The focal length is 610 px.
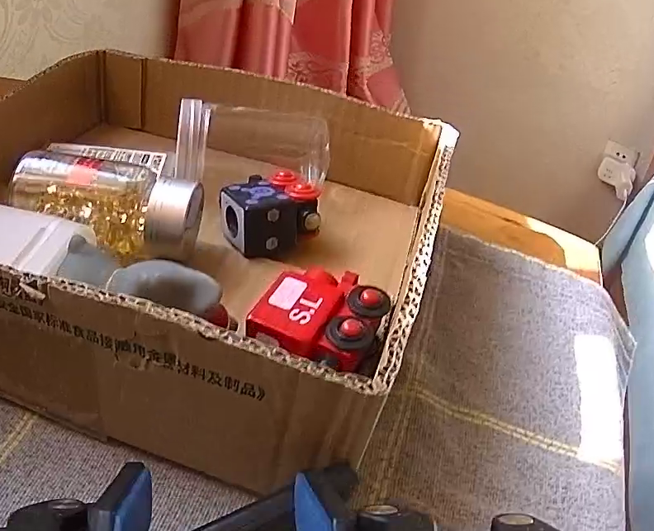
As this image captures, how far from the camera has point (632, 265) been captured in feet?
3.774

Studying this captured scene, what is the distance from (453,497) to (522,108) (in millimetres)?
1282

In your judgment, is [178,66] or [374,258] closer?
[374,258]

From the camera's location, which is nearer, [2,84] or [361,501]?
[361,501]

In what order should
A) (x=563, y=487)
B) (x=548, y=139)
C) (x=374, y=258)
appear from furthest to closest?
(x=548, y=139), (x=374, y=258), (x=563, y=487)

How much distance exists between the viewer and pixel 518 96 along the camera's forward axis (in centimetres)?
135.4

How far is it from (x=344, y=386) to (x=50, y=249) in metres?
0.138

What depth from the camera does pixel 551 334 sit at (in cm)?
35.0

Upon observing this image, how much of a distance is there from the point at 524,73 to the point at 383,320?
4.081 feet

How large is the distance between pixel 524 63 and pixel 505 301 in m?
1.118

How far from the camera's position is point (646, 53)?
1211 millimetres

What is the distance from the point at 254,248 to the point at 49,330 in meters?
0.134

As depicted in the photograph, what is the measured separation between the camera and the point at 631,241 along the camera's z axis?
1205 millimetres

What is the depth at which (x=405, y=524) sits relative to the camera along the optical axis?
8.8cm

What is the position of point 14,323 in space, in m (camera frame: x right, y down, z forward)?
(-0.113, 0.019, 0.202)

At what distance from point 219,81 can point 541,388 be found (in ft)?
0.905

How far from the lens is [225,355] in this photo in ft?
0.604

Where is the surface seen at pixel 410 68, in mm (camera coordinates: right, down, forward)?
(204, -456, 1376)

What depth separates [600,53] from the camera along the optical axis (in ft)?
4.098

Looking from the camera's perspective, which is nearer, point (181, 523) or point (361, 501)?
point (181, 523)

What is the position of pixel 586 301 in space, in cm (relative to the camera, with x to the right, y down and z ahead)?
(17.5, 1.9, 38.6)

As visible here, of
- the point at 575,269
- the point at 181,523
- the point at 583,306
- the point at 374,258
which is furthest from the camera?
the point at 575,269

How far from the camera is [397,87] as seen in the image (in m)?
1.286
